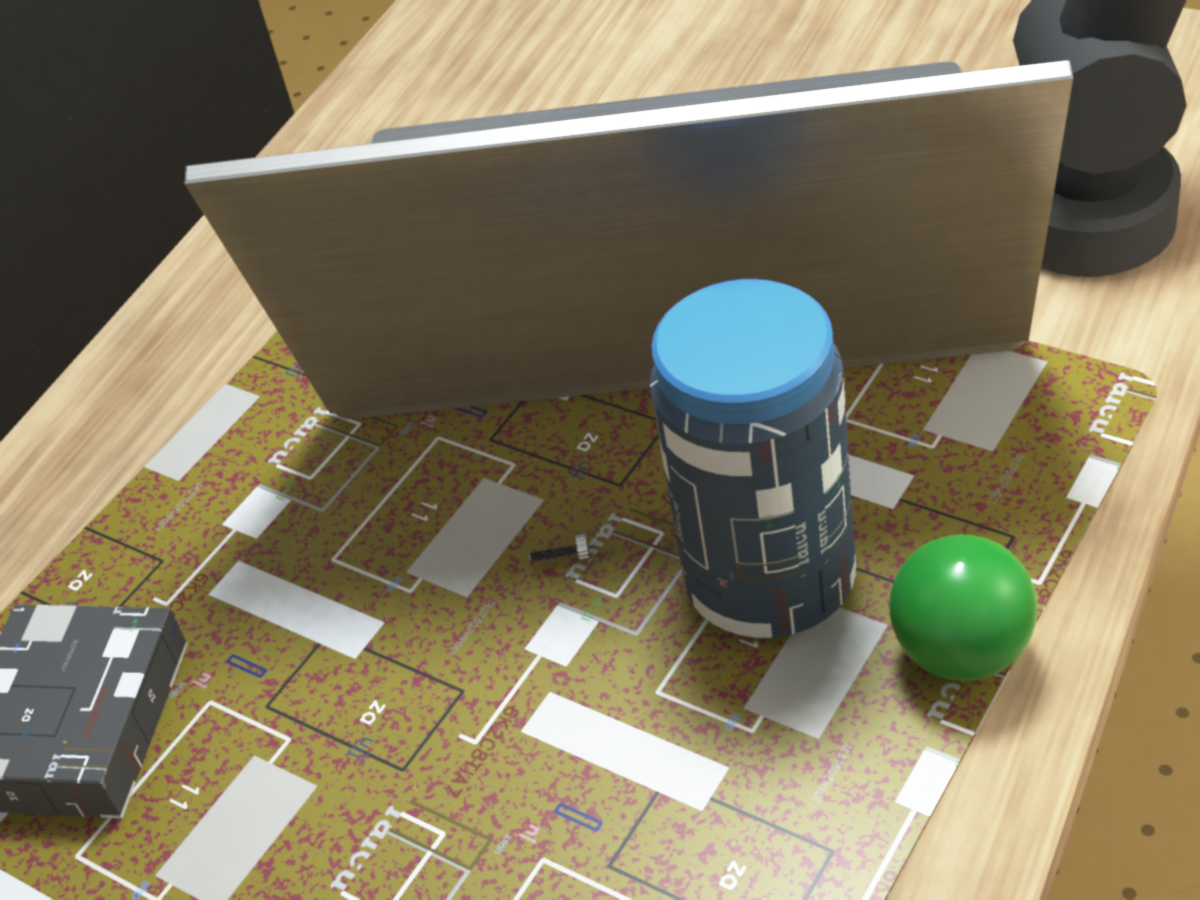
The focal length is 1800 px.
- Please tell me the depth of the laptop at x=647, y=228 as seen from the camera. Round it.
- 73 cm
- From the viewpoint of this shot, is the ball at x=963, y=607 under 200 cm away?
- yes
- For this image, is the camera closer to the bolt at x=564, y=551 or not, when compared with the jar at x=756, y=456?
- no
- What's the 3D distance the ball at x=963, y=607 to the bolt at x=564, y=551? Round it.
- 19 cm
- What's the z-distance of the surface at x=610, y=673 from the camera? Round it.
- 74 cm
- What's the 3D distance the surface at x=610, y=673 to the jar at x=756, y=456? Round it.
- 13 cm
